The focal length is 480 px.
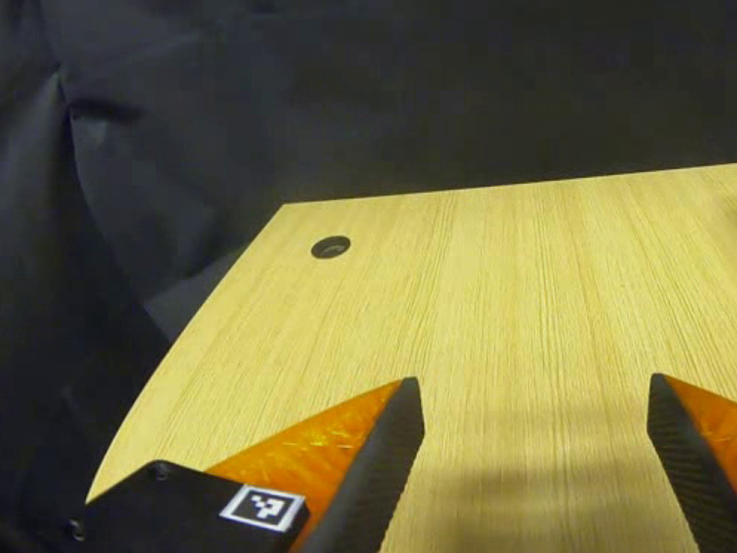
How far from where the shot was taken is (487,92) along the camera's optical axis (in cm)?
51.1

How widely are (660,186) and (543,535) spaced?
1.629 ft

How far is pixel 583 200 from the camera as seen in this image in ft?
1.753

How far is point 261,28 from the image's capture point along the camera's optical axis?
505 millimetres

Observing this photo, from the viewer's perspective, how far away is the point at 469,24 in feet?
1.477

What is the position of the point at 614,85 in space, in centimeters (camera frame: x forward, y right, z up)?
(45.3, 27.8, 25.1)

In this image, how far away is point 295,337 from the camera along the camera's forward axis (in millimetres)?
472

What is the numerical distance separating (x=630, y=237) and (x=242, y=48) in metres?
0.535

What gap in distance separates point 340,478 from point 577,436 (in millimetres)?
250

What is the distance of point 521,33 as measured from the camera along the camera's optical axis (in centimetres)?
44.2

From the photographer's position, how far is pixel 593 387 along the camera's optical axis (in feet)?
1.059

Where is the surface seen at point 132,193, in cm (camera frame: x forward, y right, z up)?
(60.7, -34.1, 10.6)

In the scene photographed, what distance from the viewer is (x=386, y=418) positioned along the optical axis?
0.134 metres

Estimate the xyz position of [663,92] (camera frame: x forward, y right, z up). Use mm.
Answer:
(435, 337, 241)

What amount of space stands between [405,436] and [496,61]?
0.492 metres

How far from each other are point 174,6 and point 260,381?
0.505 metres

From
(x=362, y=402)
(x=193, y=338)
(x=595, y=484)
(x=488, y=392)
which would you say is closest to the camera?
(x=362, y=402)

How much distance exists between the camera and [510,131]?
543 millimetres

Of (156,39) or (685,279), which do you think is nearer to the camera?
(685,279)

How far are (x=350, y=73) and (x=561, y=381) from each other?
45.0 cm

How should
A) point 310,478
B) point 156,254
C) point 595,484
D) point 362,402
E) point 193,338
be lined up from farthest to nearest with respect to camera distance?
point 156,254
point 193,338
point 595,484
point 362,402
point 310,478

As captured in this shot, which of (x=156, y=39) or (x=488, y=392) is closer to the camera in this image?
(x=488, y=392)

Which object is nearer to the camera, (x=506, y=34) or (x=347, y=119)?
(x=506, y=34)
